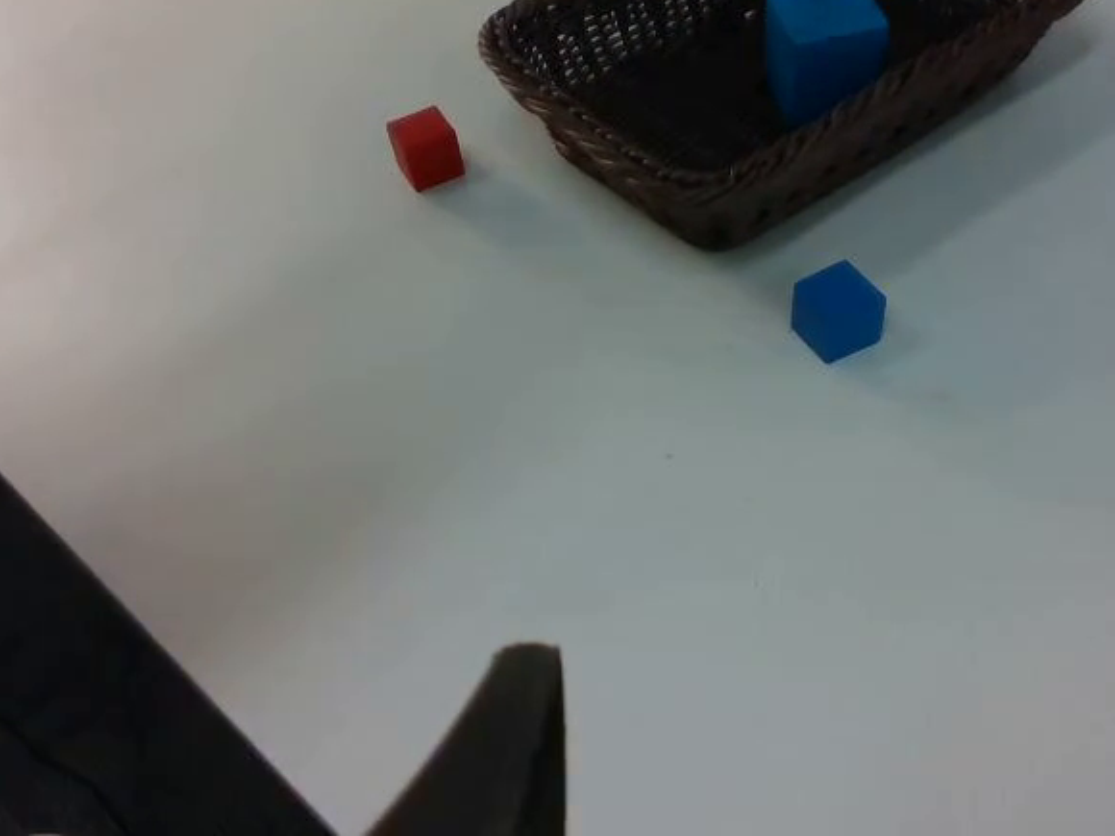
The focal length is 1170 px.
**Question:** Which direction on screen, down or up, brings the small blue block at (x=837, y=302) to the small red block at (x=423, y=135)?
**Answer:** Up.

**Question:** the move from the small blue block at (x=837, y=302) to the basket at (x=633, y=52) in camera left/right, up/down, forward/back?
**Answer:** 3.4 inches left, 6.0 inches up, 5.8 inches forward.

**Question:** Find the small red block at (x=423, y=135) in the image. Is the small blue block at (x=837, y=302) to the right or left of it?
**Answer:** Right.

